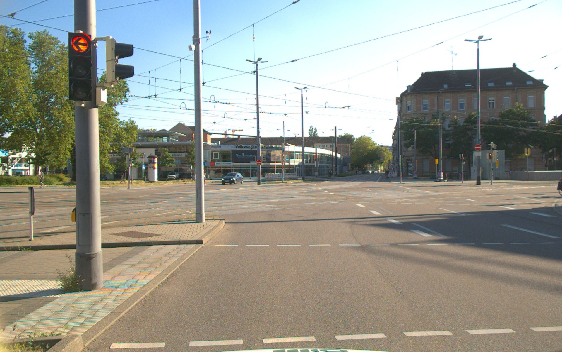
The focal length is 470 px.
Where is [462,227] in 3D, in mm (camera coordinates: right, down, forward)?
(5249, 1541, 13991)

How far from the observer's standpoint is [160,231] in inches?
455

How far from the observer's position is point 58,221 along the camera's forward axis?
15.8 meters

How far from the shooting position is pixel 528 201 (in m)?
24.8

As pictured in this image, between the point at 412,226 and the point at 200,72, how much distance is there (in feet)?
25.1

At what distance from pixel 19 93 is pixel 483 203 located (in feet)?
171

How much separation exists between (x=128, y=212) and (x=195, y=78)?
7.85 metres

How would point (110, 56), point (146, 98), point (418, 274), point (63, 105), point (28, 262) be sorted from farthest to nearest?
point (63, 105), point (146, 98), point (28, 262), point (418, 274), point (110, 56)

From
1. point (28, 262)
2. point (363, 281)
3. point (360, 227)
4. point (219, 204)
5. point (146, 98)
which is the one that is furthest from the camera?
point (146, 98)

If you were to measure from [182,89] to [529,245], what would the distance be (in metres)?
17.6

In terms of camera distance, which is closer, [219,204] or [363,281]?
[363,281]

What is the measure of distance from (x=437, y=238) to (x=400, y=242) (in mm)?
1542

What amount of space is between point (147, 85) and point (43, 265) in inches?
572

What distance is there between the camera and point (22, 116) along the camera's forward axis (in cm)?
5769

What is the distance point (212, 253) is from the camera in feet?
30.1

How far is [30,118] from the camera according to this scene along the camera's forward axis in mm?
61732

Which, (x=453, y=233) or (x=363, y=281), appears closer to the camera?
(x=363, y=281)

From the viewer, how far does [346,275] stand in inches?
286

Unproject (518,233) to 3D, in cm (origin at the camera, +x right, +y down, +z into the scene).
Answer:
(636, 156, 1291)

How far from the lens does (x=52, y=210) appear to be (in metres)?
20.1

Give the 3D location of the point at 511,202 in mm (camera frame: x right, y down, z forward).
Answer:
(11444, 1425, 23960)

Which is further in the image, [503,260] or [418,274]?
[503,260]

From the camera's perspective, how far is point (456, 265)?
832 cm
